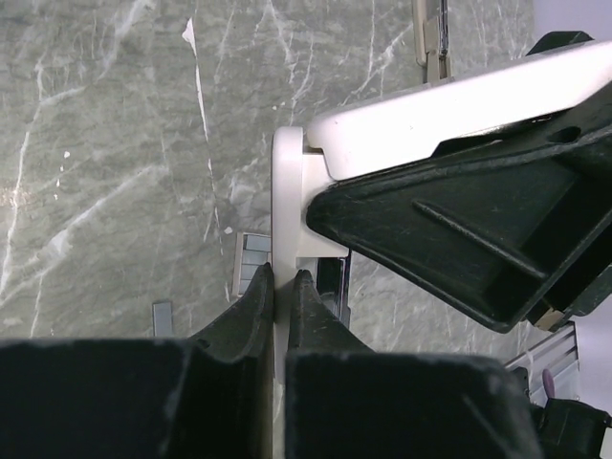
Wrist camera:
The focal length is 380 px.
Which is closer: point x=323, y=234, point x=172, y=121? Point x=323, y=234.
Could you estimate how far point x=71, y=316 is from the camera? Around 10.0 inches.
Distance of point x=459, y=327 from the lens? Around 19.4 inches.
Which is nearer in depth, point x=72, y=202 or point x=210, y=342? Point x=210, y=342.
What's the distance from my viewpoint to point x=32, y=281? Around 9.5 inches.
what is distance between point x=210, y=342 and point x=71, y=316 Around 9.0 inches.
